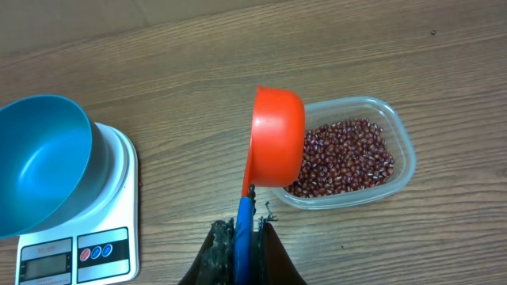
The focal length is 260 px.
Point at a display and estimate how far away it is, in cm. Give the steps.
Location: (46, 266)
Endpoints: (26, 270), (66, 262)
Size in pixels = √((66 − 26)² + (270 − 262)²) = 41 px
True size ≈ 5.0 cm
Distance = focal length × true size ÷ size in pixels = 260 × 5.0 ÷ 41 = 31.7 cm
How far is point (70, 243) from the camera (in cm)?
32.2
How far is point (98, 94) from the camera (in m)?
0.441
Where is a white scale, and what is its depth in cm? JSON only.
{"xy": [81, 252], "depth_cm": 31.8}
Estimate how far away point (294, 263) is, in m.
0.307
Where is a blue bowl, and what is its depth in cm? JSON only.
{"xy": [53, 149], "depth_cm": 35.6}
